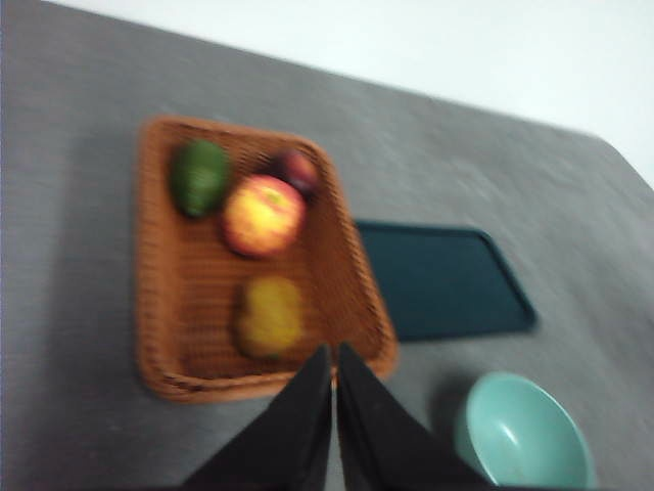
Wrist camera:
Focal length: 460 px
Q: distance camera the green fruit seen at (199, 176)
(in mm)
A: 422 mm.
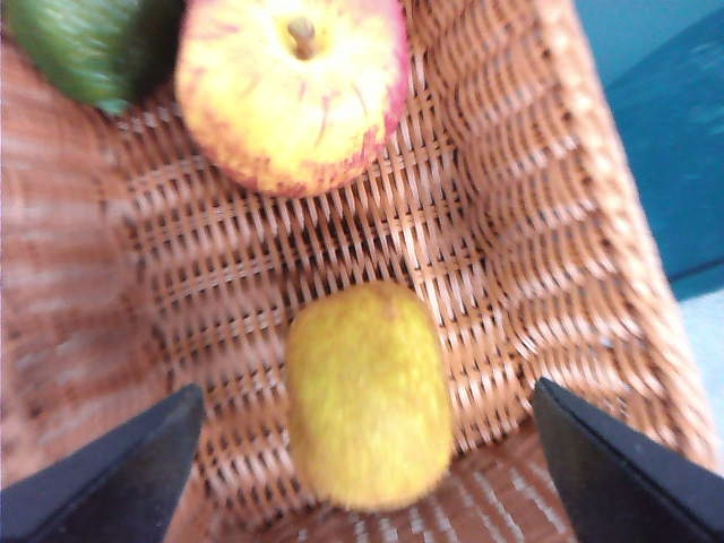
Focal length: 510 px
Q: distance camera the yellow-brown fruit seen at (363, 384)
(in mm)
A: 150 mm.
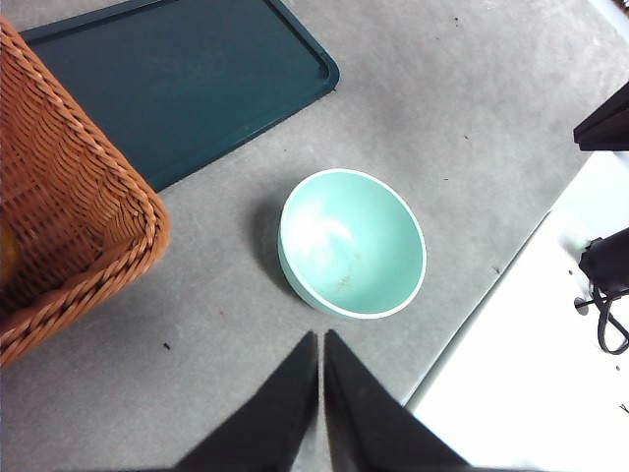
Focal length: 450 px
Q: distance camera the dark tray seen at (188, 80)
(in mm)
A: 393 mm.
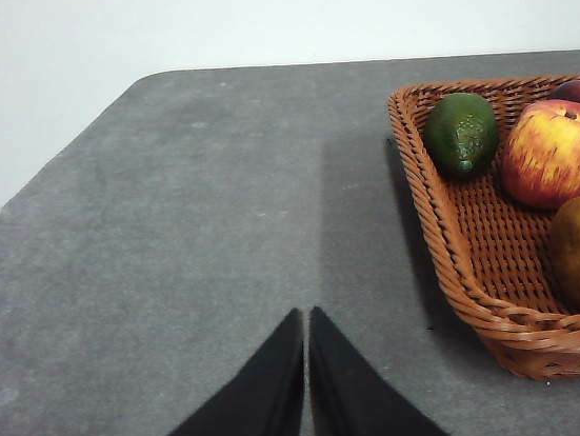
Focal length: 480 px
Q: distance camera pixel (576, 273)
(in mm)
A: 243 mm.
